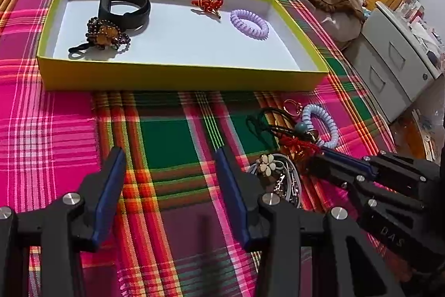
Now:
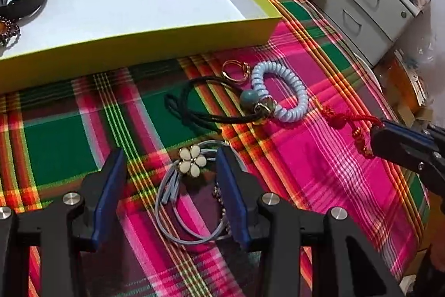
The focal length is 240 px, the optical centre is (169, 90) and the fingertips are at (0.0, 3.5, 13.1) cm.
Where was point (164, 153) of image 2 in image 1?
[245, 158]
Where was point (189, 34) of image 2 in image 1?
[263, 75]
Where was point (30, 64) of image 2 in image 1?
[146, 72]
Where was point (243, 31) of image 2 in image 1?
[299, 79]
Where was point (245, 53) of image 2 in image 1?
[298, 96]
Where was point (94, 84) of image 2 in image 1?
[196, 99]
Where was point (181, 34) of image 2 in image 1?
[257, 74]
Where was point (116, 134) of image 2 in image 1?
[213, 138]
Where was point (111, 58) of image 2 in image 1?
[207, 82]
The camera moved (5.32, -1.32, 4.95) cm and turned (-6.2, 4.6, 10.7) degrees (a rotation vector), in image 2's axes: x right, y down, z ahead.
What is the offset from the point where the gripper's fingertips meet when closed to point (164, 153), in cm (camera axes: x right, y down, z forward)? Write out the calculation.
In image 1: (245, 158)
Lens distortion: too large to triangulate
Estimated depth: about 13.2 cm
Right of the camera = (x - centre x) * depth / focal length = (164 - 169) * 13.2 / 240 = -0.3 cm
Down from the camera = (y - centre y) * depth / focal length = (153 - 90) * 13.2 / 240 = 3.5 cm
Offset = (right, down, depth) - fingertips = (-0.3, 3.5, 13.2) - (0.0, 3.5, 13.1) = (-0.3, 0.0, 0.1) cm
Between the fingers? yes
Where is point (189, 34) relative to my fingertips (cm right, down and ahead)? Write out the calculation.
In image 1: (263, 75)
Lens distortion: too large to triangulate
Estimated depth: about 15.3 cm
Right of the camera = (x - centre x) * depth / focal length = (189 - 169) * 15.3 / 240 = 1.3 cm
Down from the camera = (y - centre y) * depth / focal length = (34 - 90) * 15.3 / 240 = -3.6 cm
Offset = (right, down, depth) - fingertips = (1.3, -3.6, 15.3) - (0.0, 3.5, 13.1) = (1.3, -7.1, 2.2) cm
Between the fingers? no
